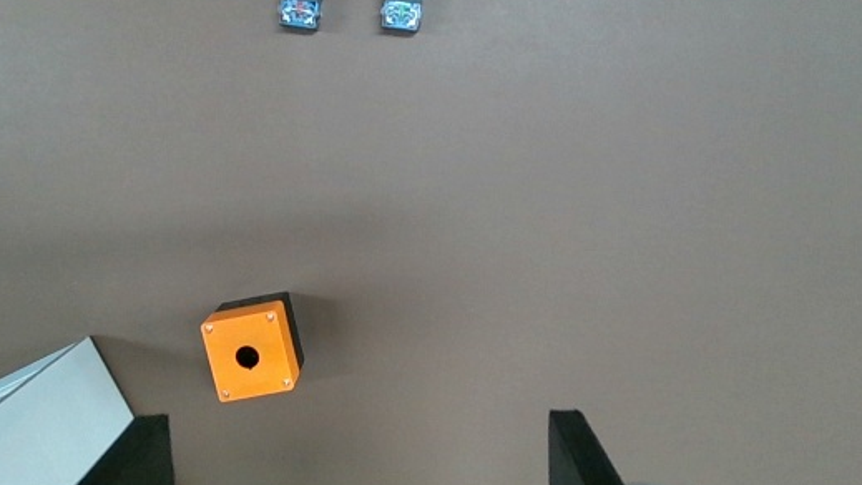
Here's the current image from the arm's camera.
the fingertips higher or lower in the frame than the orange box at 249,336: lower
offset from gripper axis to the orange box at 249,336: left by 12 cm; down by 12 cm
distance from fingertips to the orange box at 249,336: 44 cm
